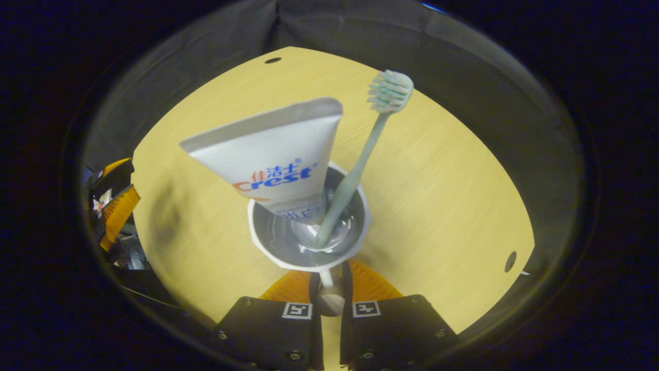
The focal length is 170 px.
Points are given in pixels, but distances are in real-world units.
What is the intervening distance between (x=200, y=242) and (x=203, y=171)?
14.1 centimetres

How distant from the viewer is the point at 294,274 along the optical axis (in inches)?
4.32

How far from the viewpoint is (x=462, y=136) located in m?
0.24

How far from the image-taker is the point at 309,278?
0.10m

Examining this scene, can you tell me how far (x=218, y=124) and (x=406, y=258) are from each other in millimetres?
423

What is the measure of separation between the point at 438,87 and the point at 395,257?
1.416ft

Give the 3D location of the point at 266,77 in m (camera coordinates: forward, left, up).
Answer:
(0.299, 0.162, 0.323)

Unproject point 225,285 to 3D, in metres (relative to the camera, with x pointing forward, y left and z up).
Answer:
(0.169, 0.159, -0.164)

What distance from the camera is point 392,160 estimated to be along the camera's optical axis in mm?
223

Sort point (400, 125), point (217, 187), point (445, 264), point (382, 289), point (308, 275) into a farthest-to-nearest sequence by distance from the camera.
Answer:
point (400, 125), point (217, 187), point (445, 264), point (308, 275), point (382, 289)

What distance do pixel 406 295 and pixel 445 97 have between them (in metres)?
0.47

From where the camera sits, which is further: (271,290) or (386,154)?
(386,154)

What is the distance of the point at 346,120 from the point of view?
0.25 meters

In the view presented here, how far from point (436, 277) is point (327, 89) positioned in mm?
412

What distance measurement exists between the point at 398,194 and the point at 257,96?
13.63 inches

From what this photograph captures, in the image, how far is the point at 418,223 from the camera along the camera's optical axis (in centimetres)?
19.2

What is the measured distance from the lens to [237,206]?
208 millimetres

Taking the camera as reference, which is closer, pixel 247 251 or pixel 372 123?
pixel 247 251

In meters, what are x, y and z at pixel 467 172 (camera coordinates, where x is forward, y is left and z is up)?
(0.212, -0.240, 0.035)

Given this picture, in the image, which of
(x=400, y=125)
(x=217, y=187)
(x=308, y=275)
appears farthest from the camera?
(x=400, y=125)

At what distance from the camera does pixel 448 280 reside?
15.9 centimetres

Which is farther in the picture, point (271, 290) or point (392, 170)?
point (392, 170)

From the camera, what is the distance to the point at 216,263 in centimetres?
18.1
